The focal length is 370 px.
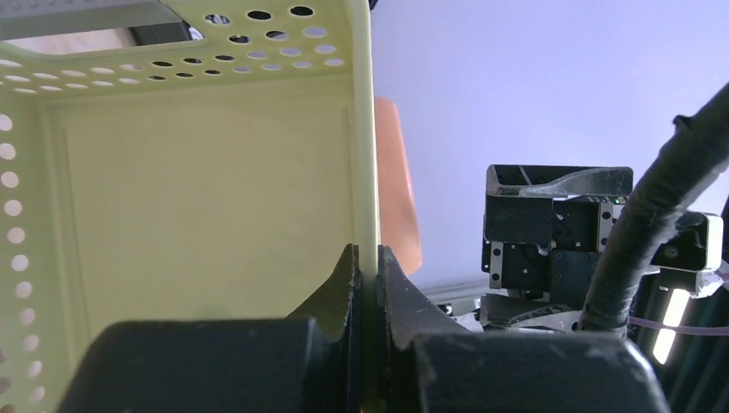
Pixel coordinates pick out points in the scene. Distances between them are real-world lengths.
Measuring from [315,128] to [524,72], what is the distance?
1.998 ft

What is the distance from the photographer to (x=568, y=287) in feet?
0.934

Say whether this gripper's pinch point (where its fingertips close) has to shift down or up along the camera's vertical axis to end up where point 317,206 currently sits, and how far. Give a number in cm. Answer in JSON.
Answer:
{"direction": "up", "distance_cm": 1.9}

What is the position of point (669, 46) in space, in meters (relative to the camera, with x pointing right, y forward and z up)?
(0.533, 0.655, 0.286)

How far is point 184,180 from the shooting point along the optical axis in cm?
19.9

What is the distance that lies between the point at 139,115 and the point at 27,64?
0.052 meters

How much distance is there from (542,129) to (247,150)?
67.4 cm

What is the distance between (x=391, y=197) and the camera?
343 mm

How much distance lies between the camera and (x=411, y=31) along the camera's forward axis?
635 millimetres

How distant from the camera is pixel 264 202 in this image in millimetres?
194

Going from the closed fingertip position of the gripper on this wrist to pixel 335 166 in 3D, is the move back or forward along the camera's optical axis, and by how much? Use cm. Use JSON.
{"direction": "forward", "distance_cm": 3.9}

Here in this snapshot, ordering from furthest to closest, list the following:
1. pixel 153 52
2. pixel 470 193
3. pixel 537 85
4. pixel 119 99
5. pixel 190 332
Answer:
pixel 470 193, pixel 537 85, pixel 119 99, pixel 153 52, pixel 190 332

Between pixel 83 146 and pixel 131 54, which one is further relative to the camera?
pixel 83 146

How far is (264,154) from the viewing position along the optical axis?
19.3 centimetres

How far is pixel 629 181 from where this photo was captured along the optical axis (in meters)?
0.266

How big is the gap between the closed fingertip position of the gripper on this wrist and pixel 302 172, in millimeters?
66

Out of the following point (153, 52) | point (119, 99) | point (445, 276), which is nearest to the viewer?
point (153, 52)

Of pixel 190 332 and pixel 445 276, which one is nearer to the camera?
pixel 190 332

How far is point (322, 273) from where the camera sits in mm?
194

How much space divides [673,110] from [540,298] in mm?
664

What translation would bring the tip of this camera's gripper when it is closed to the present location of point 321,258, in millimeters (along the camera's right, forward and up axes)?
(-26, 44, -8)

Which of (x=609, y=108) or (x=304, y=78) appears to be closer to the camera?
(x=304, y=78)

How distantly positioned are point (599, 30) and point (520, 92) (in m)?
0.159

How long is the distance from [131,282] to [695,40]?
90.3 centimetres

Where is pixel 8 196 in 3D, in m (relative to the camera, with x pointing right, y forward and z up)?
(-0.193, 0.196, 0.005)

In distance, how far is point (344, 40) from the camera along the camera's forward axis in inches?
6.20

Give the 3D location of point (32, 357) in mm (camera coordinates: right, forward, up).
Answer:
(-188, 204, -84)
